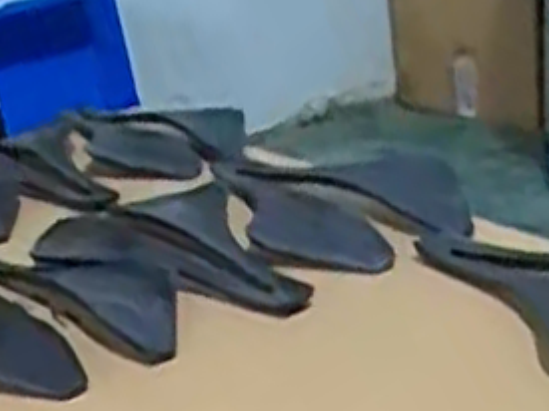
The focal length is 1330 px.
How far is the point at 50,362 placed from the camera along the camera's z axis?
702 millimetres

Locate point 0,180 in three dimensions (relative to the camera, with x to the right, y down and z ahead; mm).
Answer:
(-211, -19, 1020)

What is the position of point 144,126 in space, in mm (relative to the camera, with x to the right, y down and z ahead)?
(-105, -64, 1072)

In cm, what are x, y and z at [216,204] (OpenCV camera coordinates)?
(-4.0, -0.1, 90.5)

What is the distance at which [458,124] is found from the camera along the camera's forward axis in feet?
7.48

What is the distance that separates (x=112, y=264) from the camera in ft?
2.74

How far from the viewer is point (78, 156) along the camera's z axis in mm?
1035

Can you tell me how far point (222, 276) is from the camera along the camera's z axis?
2.617 ft

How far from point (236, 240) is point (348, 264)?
8.8 centimetres

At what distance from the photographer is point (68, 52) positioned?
1.94 metres

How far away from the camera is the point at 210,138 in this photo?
3.488ft

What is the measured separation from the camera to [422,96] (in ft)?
8.31

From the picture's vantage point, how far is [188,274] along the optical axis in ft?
2.64
